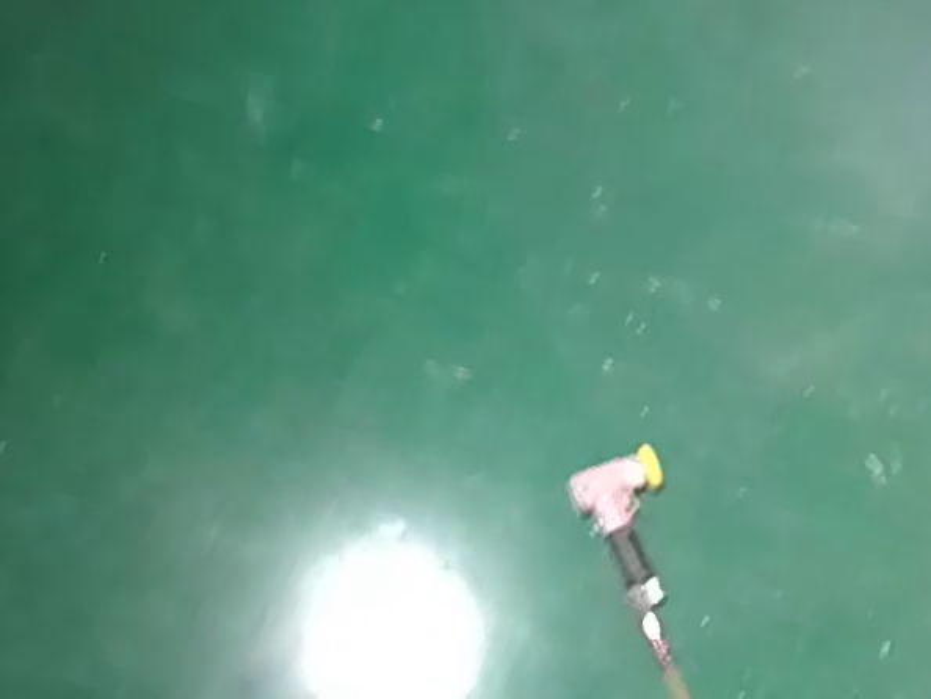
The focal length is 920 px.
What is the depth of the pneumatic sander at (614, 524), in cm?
100.2
